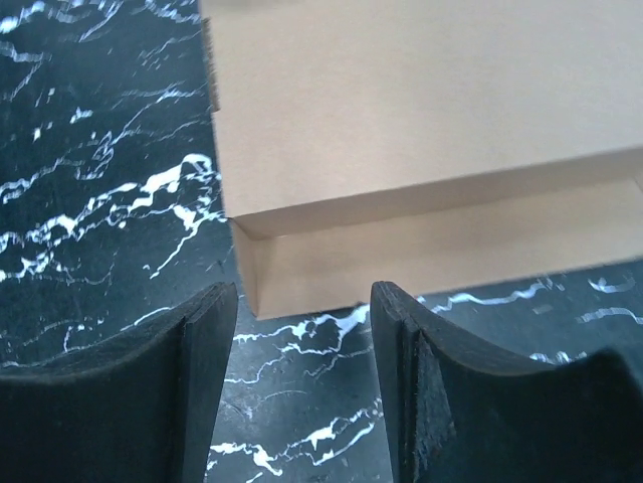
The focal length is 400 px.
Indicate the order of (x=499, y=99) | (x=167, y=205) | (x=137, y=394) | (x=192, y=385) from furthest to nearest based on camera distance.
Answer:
(x=167, y=205)
(x=499, y=99)
(x=192, y=385)
(x=137, y=394)

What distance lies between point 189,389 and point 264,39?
196mm

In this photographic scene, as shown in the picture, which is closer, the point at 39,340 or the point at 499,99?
the point at 499,99

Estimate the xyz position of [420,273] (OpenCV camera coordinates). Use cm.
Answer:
(6.4, 1.8, 25.6)

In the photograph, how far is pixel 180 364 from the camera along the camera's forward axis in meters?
0.090

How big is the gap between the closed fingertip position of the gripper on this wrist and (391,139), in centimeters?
10.3

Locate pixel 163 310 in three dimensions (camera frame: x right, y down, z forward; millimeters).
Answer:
(-105, 43, 261)

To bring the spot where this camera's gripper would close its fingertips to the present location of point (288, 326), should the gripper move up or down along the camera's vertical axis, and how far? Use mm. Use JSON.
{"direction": "down", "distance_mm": 36}

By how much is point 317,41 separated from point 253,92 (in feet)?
0.151

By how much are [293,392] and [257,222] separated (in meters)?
0.110

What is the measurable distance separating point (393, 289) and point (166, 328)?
0.071 meters

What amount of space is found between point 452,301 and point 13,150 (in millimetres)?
328

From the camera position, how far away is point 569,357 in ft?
0.804

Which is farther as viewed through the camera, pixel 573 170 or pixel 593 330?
pixel 593 330

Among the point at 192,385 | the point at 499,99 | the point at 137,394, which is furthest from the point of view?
the point at 499,99

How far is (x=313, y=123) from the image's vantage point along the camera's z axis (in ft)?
0.692

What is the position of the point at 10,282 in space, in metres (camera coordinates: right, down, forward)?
(-0.214, 0.025, 0.269)

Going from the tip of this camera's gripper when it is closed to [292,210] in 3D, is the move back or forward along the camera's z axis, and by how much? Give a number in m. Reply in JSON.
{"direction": "forward", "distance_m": 0.063}

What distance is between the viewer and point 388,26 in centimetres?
21.9

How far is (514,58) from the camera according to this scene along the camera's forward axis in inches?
8.38

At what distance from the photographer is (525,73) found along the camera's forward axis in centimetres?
21.1

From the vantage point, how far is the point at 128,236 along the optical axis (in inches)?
10.65

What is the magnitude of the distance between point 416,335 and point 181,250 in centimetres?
21.3

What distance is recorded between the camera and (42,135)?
287 millimetres

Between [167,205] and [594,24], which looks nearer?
[594,24]

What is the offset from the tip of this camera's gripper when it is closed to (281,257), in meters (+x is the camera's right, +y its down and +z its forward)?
(-0.019, -0.009, 0.112)

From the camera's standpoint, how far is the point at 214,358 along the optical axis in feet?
0.389
